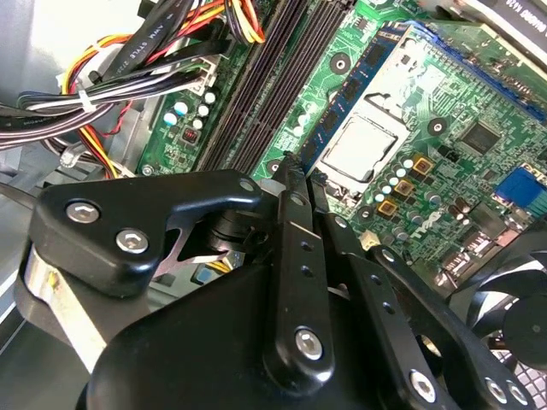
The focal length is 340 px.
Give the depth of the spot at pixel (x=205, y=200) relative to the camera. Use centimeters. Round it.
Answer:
The depth is 10 cm.
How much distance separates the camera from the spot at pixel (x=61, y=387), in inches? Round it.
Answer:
I'd estimate 8 in.
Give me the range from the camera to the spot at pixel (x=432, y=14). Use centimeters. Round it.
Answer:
The depth is 16 cm.
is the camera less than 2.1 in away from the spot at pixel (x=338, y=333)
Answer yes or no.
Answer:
No.
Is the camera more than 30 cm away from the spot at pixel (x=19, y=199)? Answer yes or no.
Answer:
No.
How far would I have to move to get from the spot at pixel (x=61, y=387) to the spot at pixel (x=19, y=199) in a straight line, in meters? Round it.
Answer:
approx 0.12 m
